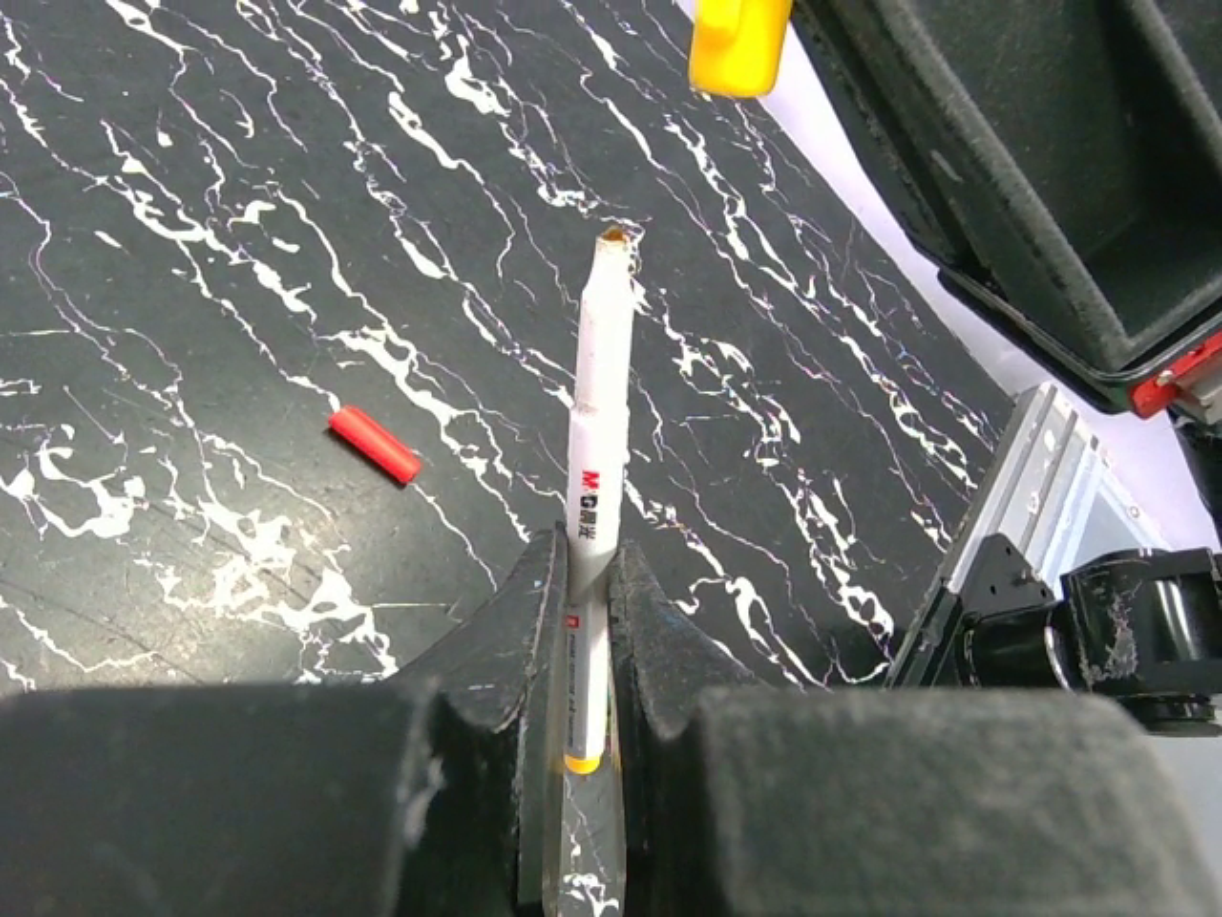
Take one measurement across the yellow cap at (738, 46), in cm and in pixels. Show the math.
Actual size ≈ 1.1 cm
Edge pixels: (692, 41), (782, 51)
Size in the image = √((782 − 692)² + (51 − 41)²) = 91 px
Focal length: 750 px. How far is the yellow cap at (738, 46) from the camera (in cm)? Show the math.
Distance from the camera = focal length × actual size ÷ size in the image = 750 × 1.1 ÷ 91 = 9.1 cm
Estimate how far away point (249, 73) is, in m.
0.363
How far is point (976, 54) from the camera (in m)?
0.086
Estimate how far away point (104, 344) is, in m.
0.287
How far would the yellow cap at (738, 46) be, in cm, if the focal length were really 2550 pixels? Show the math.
Distance from the camera = focal length × actual size ÷ size in the image = 2550 × 1.1 ÷ 91 = 30.8 cm
